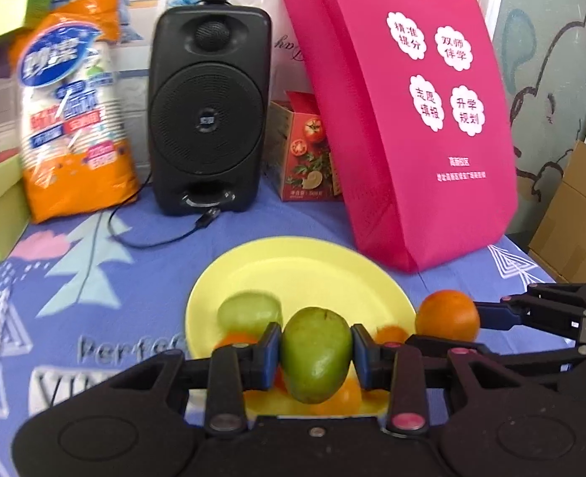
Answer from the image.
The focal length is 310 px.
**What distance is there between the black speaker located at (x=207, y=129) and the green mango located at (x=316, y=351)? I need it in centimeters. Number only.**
25.4

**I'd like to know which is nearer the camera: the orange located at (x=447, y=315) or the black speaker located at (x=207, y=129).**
orange

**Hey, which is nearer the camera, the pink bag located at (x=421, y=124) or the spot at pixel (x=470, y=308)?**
spot at pixel (x=470, y=308)

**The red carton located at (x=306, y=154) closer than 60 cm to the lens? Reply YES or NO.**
YES.

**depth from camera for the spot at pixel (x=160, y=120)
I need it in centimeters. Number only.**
27.8

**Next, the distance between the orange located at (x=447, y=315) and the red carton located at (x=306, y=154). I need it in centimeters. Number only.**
25.8

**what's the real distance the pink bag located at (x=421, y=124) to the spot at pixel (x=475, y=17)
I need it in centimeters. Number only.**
28.3

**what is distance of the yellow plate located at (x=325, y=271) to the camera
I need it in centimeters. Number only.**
29.8

